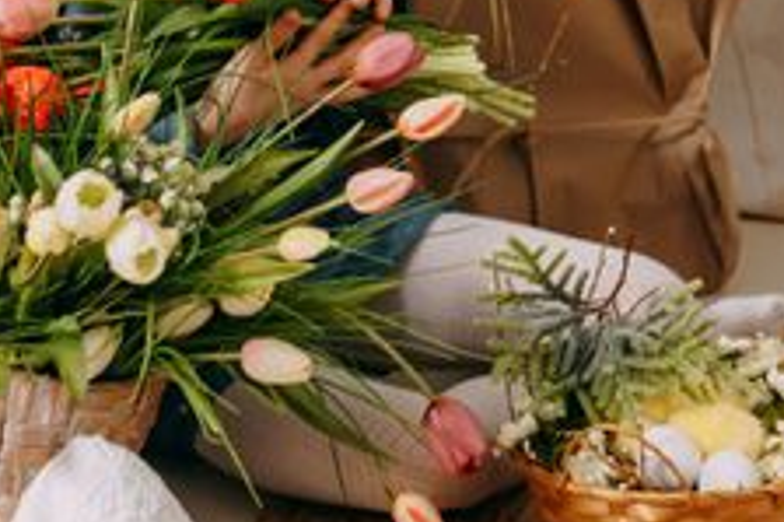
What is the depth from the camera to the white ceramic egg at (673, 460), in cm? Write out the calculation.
Opposite edges: (669, 424), (669, 490)
True span across the line of sight ≈ 3.9 cm
Span in pixels = 490 - 424 = 66 px
Focal length ≈ 2440 px
Distance from the camera = focal length * true span / span in pixels = 2440 * 3.9 / 66 = 144.2 cm
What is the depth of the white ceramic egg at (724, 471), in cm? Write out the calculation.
Opposite edges: (697, 476), (761, 476)
True span across the line of sight ≈ 3.7 cm
Span in pixels = 761 - 697 = 64 px
Distance from the camera = focal length * true span / span in pixels = 2440 * 3.7 / 64 = 141.1 cm
